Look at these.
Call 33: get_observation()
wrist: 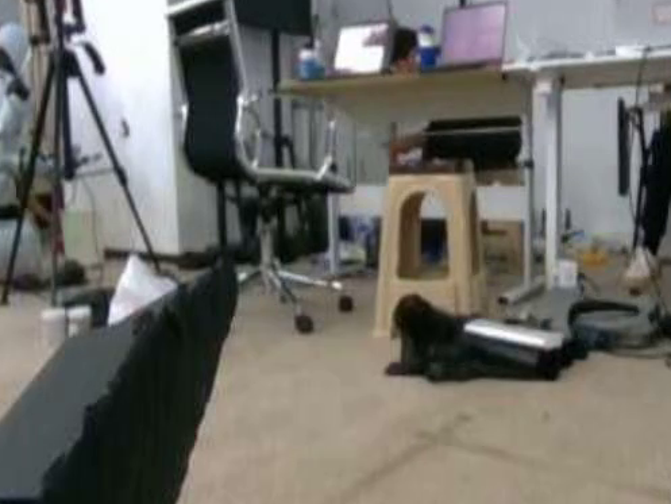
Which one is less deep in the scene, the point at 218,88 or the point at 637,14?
The point at 637,14.

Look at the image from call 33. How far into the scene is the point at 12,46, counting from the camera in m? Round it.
3.9 m.

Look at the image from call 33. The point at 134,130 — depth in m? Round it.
4.5 m.

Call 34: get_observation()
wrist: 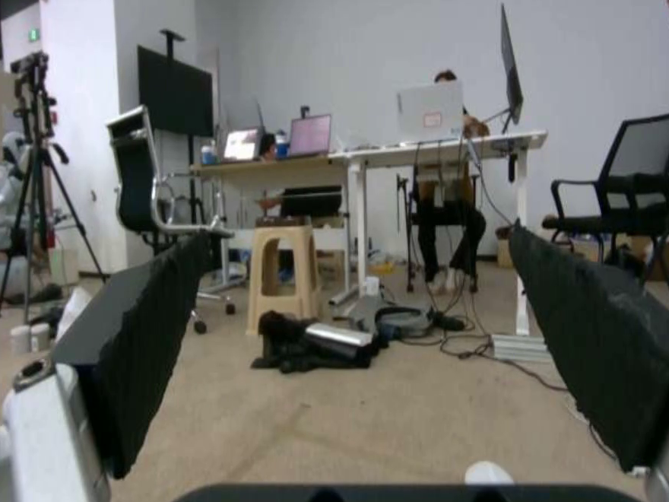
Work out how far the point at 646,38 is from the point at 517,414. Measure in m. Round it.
3.4 m.

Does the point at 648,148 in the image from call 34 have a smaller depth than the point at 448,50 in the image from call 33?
Yes.

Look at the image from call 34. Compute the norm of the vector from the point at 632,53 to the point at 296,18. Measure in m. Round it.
3.6 m.

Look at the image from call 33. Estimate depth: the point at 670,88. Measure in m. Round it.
2.6 m.

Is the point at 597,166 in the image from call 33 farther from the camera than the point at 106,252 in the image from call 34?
Yes.

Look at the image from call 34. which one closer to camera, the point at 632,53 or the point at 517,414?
The point at 517,414.

